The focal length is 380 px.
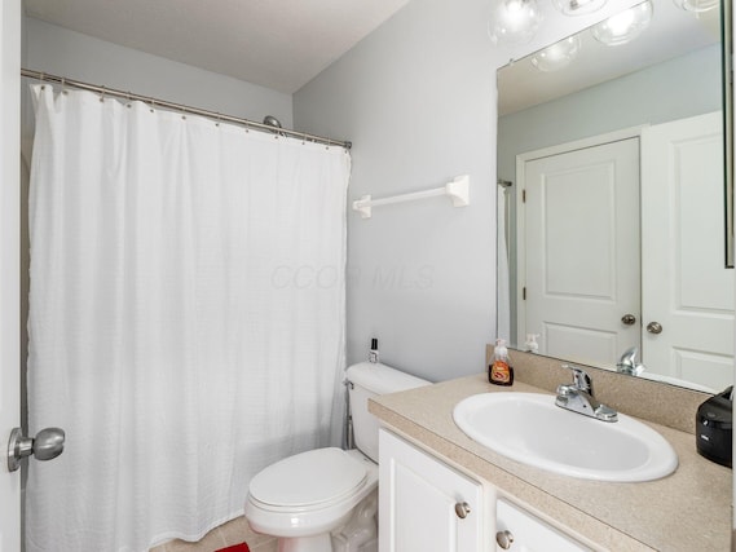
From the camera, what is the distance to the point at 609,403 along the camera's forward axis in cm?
107

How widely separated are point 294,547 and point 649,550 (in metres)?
1.21

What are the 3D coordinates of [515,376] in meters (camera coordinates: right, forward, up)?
(0.50, 1.31, -0.34)

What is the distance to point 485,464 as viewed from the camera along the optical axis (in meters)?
0.76

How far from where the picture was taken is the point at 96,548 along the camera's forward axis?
1445 mm

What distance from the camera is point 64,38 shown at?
72.4 inches

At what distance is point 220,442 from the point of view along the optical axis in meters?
1.73

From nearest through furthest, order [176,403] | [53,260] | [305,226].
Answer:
[53,260]
[176,403]
[305,226]

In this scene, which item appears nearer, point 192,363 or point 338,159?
point 192,363

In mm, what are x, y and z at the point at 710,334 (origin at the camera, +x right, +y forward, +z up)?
(825, 947, -140)

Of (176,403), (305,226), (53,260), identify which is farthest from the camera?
(305,226)

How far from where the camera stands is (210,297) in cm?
168

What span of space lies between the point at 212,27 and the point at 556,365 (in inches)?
85.5

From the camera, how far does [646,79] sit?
1047mm

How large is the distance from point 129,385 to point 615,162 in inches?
75.0

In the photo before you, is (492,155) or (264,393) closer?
(492,155)

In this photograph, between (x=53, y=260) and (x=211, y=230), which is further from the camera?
(x=211, y=230)

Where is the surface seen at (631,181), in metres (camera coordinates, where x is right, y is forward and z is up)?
(0.73, 1.08, 0.26)

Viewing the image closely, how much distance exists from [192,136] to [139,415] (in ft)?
4.00

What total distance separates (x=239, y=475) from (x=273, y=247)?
1.12 metres

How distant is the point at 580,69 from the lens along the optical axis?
118cm

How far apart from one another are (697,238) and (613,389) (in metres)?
0.44

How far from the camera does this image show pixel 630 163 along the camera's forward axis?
3.54ft
